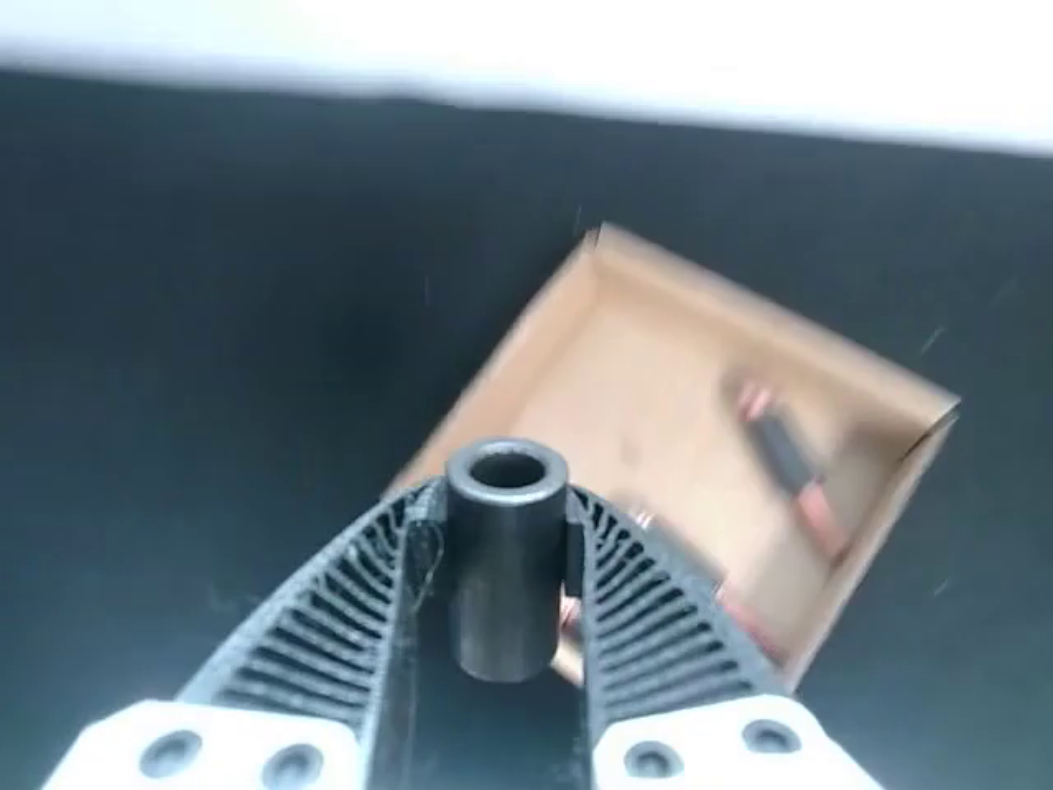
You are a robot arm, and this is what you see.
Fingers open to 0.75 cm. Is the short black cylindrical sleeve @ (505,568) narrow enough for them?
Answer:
No
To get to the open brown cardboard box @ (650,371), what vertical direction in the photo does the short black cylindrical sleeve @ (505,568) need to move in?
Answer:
Up
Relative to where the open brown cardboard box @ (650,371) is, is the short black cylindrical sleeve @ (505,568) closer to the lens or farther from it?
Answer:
Closer
